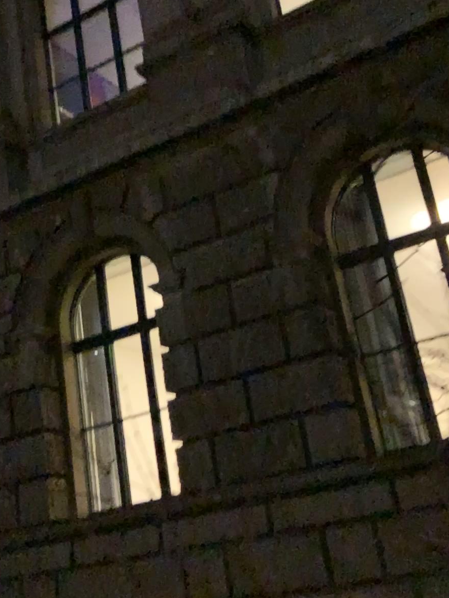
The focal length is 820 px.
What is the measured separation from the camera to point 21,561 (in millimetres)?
1229

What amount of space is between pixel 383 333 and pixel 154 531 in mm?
542

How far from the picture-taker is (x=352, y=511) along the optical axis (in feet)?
3.84

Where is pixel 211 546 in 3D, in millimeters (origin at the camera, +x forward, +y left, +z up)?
(1124, 18, -335)

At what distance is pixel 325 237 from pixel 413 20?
240mm

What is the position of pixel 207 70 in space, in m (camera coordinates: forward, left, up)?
(0.84, 0.02, 0.24)

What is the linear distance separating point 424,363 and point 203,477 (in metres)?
0.77

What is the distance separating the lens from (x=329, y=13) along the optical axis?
0.81 meters

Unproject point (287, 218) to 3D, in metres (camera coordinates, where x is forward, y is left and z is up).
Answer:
(0.94, -0.07, 0.09)

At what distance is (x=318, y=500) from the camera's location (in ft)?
3.87

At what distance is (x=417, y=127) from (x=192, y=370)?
1.62 ft

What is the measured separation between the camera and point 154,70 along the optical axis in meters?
0.85

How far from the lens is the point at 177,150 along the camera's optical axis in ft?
2.99

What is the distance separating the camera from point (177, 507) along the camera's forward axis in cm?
121

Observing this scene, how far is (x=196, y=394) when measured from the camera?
1148mm

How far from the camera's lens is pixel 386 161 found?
81 cm
